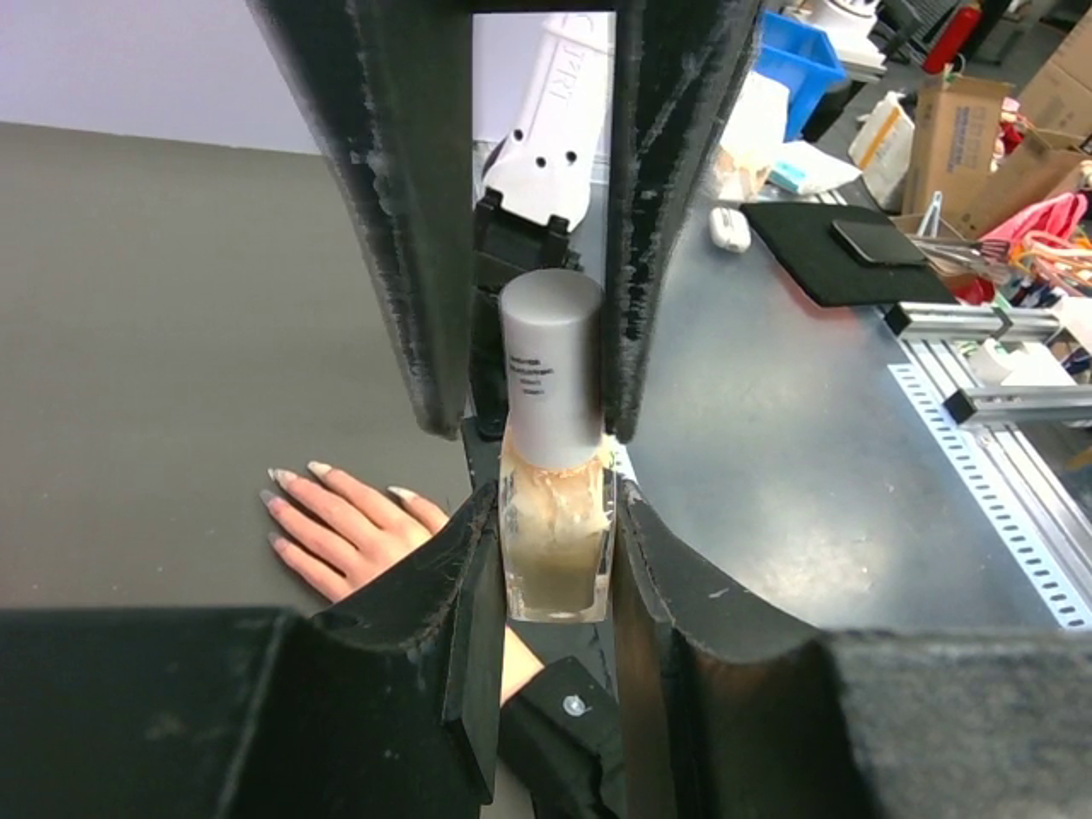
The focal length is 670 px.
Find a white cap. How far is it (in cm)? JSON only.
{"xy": [548, 306], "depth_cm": 9.5}
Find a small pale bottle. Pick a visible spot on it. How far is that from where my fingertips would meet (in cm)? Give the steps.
Where the fingertips would meet: pixel (559, 496), depth ~ 14.9 cm
Small pale bottle: pixel (555, 453), depth ~ 10.6 cm
Ahead = object depth - fingertip depth = 10.6 - 14.9 = -4.3 cm
Right of the fingertips ~ -0.1 cm
Down from the fingertips ~ -1.2 cm
Straight-line distance = sqrt(ahead**2 + right**2 + down**2) = sqrt((-4.3)**2 + (-0.1)**2 + (-1.2)**2) = 4.5 cm
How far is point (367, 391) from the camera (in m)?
0.507
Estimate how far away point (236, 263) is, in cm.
55.0
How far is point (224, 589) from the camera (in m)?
0.391
